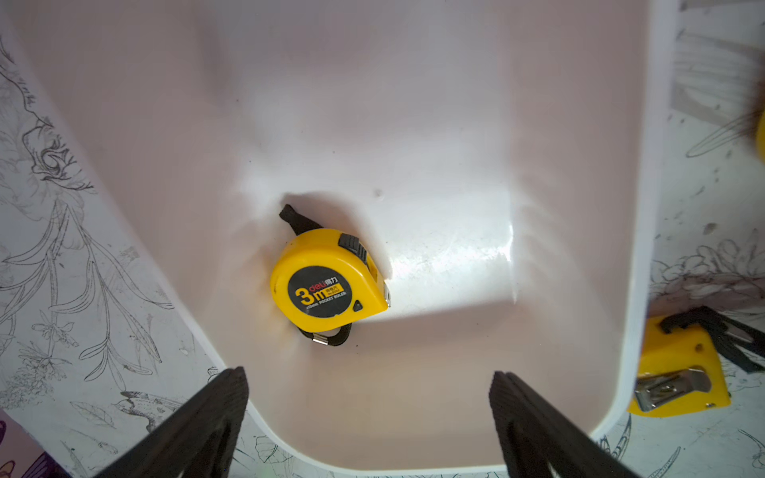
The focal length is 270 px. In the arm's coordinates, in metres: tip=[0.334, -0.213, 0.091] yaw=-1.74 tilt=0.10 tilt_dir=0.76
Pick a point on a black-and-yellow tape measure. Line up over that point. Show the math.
Black-and-yellow tape measure: at (328, 284)
Where the gripper would land: (381, 293)
Gap right in the picture ≈ -0.027 m
Gap up in the picture ≈ 0.005 m
Picture right, in the arm's axes = (cos(yaw), sin(yaw)) = (cos(-1.74), sin(-1.74)) = (-0.168, -0.986)
Picture up, in the arm's axes = (-sin(yaw), cos(yaw)) = (0.986, -0.168)
Move = gap right × picture right + gap up × picture up = -0.027 × (-0.168, -0.986) + 0.005 × (0.986, -0.168) = (0.009, 0.026) m
New position = tip + move = (0.334, -0.213) + (0.009, 0.026) = (0.343, -0.187) m
Distance to move = √(0.009² + 0.026²) = 0.028 m
Already lined up (within 0.02 m)? 0.028 ≥ 0.02, so no
